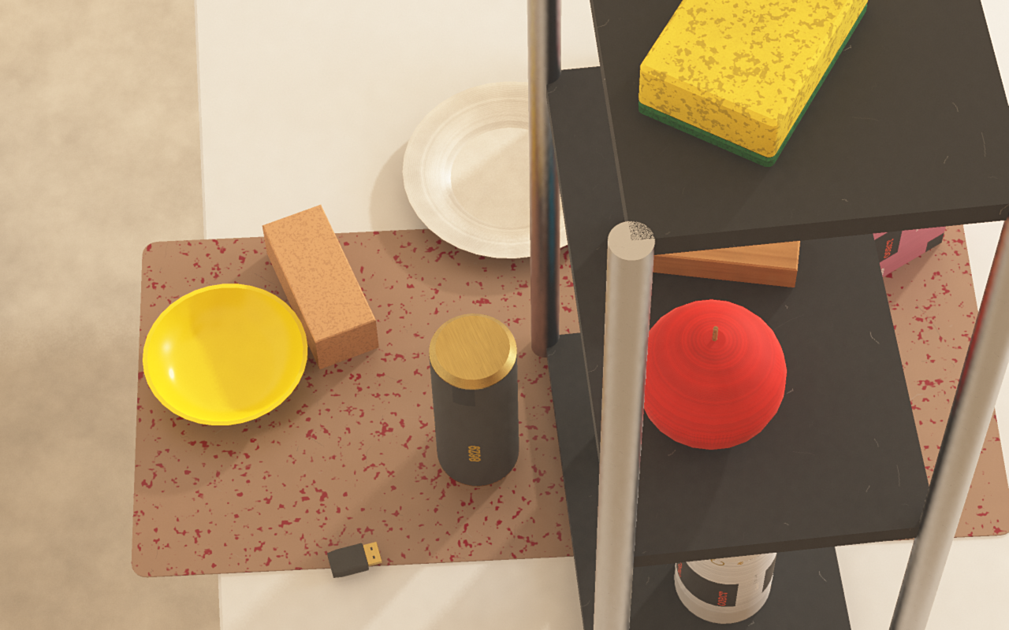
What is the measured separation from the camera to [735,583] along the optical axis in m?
1.478

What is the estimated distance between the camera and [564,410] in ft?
5.271

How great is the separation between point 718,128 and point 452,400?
531 mm

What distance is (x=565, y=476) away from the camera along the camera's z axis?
62.25 inches

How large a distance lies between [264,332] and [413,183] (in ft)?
0.493

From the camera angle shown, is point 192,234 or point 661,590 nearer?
point 661,590

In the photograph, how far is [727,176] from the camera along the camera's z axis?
1.001 meters

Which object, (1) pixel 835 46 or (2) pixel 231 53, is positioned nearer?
(1) pixel 835 46

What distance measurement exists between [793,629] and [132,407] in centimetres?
98.1

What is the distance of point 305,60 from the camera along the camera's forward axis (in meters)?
1.776

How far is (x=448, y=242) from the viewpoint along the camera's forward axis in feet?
5.492

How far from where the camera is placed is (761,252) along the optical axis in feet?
4.276

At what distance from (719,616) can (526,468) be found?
0.166 meters

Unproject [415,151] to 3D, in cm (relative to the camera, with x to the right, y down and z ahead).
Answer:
(-6.1, -11.3, 171.5)

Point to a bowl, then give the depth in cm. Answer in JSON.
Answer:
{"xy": [225, 354], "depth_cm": 164.2}

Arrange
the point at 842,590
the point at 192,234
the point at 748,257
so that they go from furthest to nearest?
1. the point at 192,234
2. the point at 842,590
3. the point at 748,257

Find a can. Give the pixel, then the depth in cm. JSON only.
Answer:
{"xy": [475, 398], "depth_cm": 149.1}

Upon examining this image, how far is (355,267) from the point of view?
1682 mm

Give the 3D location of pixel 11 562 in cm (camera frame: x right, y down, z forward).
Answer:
(-45.0, 22.6, 225.9)
